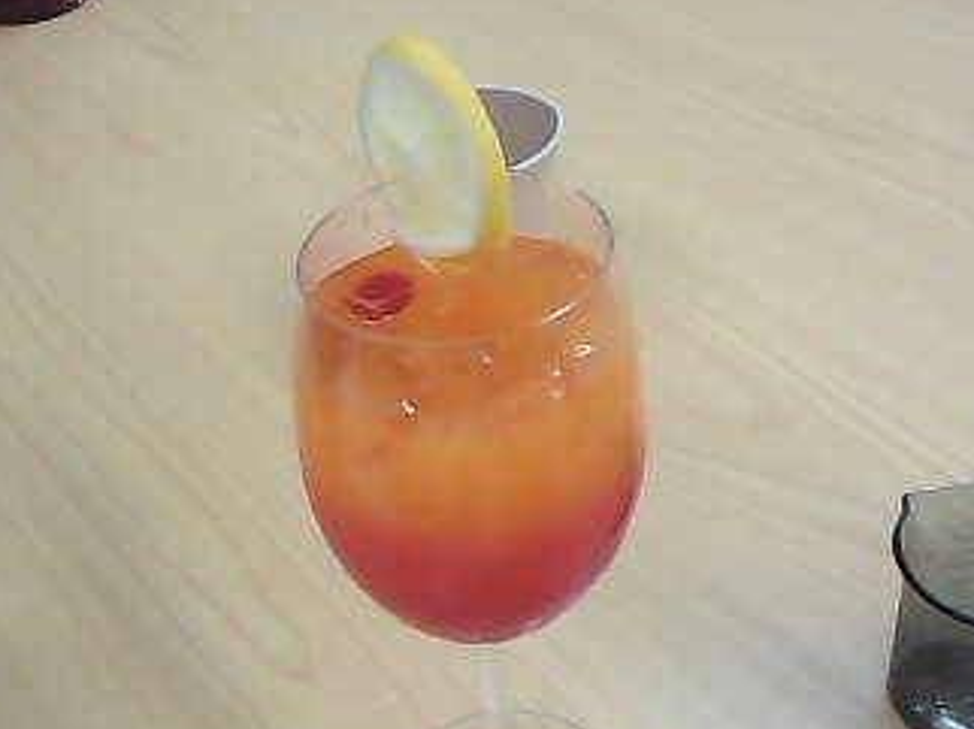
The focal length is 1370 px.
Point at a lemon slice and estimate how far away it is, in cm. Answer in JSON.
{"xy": [428, 134], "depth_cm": 28.9}
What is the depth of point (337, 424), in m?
0.279
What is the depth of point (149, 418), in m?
0.569
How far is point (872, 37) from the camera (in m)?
0.747
